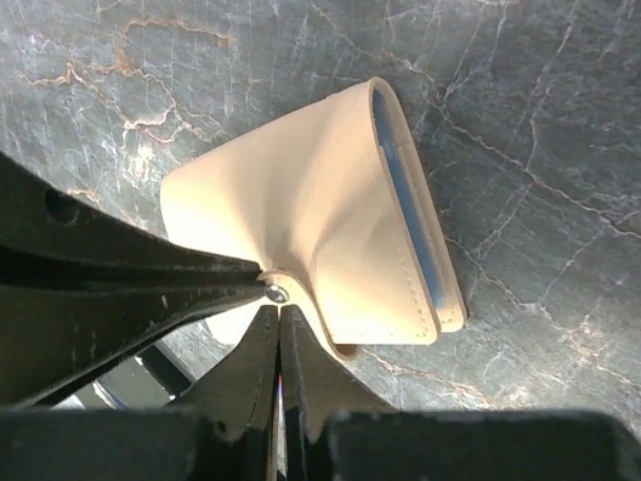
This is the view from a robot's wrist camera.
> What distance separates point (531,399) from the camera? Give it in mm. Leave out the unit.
157
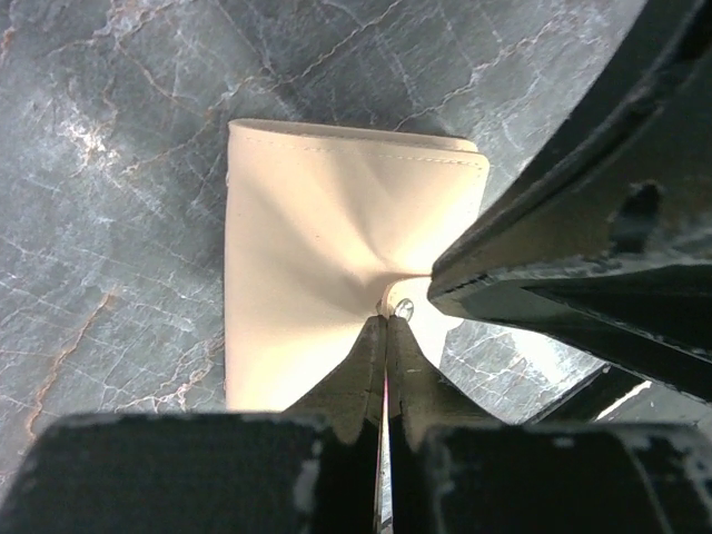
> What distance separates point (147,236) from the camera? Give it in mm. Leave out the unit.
146
